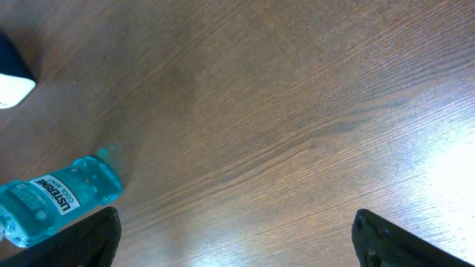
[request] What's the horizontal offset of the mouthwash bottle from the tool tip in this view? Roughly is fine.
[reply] Left: 0.22 metres.
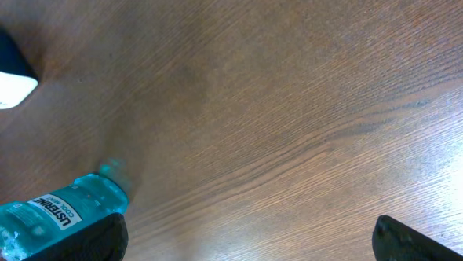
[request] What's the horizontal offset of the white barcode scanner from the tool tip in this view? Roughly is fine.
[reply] Left: 0.31 metres.
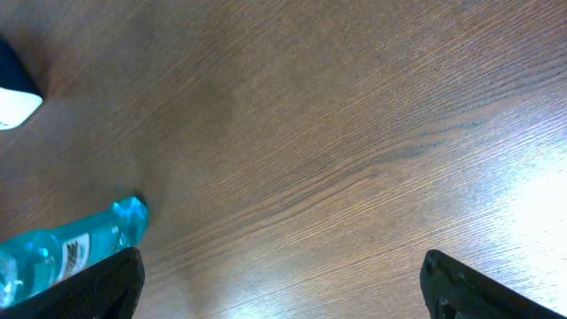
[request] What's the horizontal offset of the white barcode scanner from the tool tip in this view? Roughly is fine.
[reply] Left: 0.31 metres.
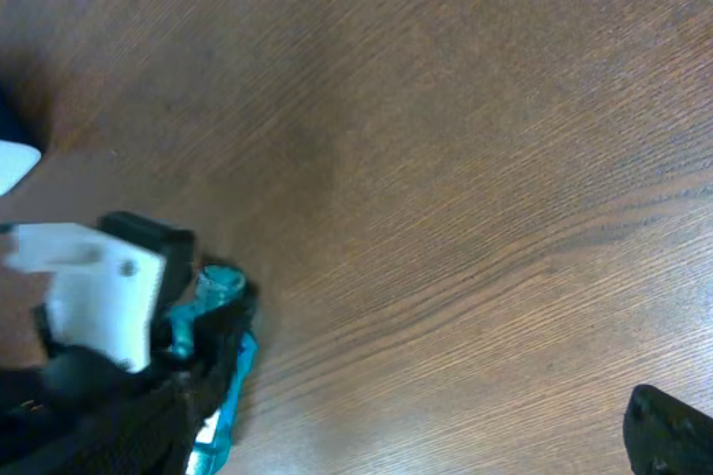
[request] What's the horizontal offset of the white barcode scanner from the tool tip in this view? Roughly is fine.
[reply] Left: 0.32 metres.
